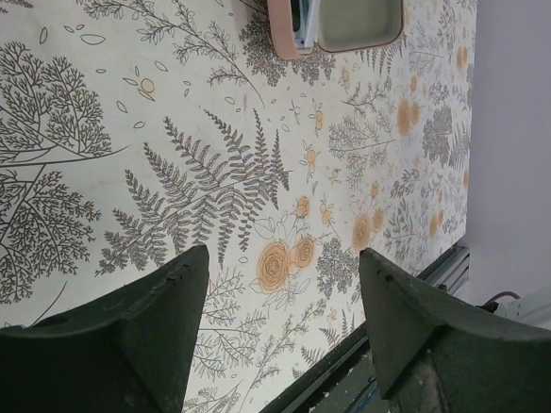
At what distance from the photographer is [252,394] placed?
281 mm

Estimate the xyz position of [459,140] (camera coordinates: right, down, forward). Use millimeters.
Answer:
(346, -123, 679)

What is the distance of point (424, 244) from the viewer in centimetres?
57.2

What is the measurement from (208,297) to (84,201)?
0.100 metres

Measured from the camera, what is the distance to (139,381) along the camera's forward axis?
0.082m

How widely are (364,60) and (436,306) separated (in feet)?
1.116

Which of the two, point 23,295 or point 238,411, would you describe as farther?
point 238,411

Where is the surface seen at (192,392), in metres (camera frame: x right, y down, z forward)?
(-0.053, 0.119, 0.236)

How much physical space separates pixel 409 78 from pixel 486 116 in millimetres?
382

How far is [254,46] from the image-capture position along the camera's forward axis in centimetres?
25.2

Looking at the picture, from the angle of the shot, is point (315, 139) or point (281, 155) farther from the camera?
point (315, 139)

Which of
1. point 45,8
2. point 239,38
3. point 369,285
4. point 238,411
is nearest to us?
point 369,285

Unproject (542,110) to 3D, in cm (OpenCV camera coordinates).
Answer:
(51.6, -18.5, 68.7)

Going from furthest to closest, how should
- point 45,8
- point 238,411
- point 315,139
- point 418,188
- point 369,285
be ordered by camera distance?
point 418,188, point 315,139, point 238,411, point 45,8, point 369,285

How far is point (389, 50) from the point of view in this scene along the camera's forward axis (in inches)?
16.36

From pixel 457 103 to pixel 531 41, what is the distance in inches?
8.21

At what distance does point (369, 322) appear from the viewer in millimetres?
128

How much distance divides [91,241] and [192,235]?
6.0cm

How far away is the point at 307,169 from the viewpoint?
311 millimetres

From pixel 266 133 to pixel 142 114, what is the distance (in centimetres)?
9.7

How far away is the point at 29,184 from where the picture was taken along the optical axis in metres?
0.158

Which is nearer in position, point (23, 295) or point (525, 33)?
point (23, 295)

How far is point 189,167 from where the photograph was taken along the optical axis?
22.0 centimetres
